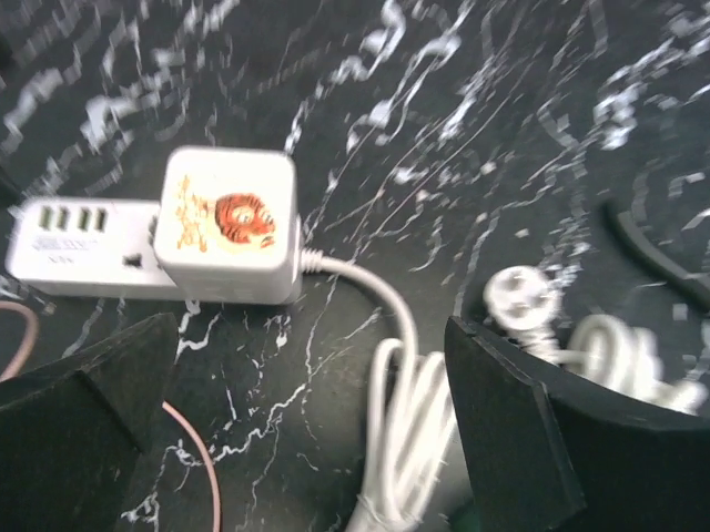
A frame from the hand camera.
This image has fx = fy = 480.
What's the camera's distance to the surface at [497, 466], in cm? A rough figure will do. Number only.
10

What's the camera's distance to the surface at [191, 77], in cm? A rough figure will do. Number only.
33

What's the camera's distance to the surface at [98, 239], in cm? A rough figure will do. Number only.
26

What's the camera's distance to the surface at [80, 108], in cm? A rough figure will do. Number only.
32

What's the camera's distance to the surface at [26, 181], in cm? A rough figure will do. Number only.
30

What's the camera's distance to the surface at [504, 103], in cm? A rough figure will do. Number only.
34

